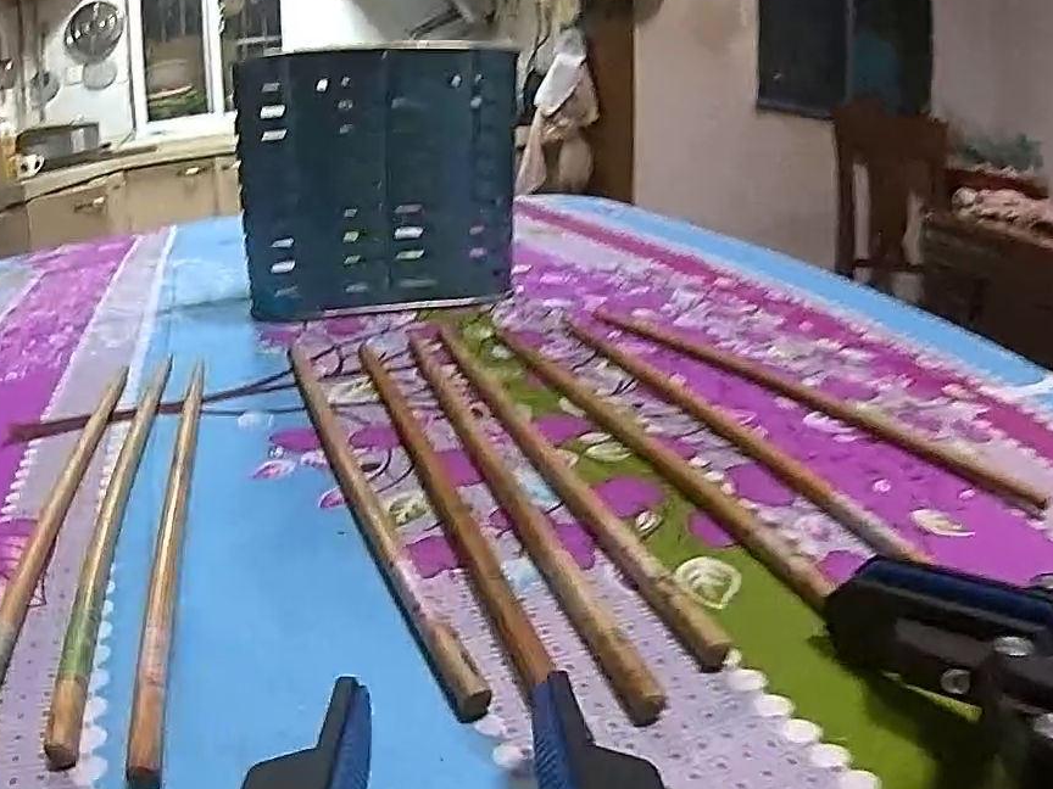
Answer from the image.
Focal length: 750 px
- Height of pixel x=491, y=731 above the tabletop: 0 inches
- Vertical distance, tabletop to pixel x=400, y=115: 4 inches
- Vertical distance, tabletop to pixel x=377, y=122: 4 inches
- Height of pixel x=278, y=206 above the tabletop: 2 inches
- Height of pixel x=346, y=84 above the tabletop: 5 inches
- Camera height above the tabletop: 4 inches
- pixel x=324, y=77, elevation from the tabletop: 5 inches
